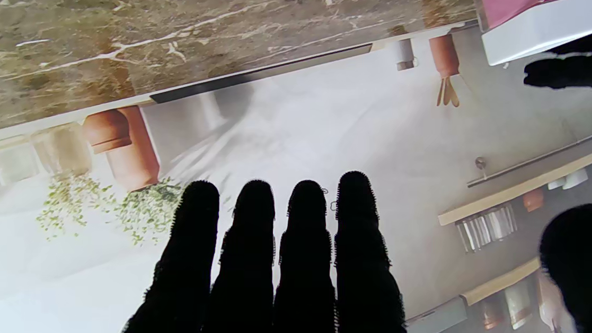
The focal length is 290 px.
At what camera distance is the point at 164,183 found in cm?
58.9

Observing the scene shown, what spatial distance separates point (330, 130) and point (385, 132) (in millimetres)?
137

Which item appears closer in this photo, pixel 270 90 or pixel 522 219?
pixel 270 90

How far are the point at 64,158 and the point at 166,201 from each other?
0.19 m

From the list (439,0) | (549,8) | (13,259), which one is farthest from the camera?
(13,259)

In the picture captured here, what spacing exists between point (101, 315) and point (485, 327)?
900mm

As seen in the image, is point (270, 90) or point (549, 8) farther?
point (270, 90)

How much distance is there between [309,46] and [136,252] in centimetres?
51.1

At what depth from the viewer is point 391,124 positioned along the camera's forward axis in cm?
69.8

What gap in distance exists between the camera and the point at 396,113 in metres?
0.70

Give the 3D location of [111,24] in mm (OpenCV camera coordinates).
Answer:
(-170, -131, 270)

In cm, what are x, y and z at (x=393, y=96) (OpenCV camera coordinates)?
(23.7, -17.0, 69.9)

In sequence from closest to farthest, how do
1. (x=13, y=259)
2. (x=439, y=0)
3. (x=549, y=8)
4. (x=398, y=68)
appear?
(x=549, y=8), (x=439, y=0), (x=13, y=259), (x=398, y=68)

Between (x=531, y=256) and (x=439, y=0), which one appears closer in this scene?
(x=439, y=0)

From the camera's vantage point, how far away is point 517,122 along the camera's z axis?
2.518 feet

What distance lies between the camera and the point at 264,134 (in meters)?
0.64

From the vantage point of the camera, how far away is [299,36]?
1.440 feet

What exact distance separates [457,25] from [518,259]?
2.096 feet

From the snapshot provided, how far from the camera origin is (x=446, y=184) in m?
0.72

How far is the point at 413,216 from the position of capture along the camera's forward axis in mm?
702

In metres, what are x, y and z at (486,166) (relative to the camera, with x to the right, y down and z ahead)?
(0.499, 0.001, 0.744)

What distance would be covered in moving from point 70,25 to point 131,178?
371mm

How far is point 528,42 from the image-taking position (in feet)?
0.78
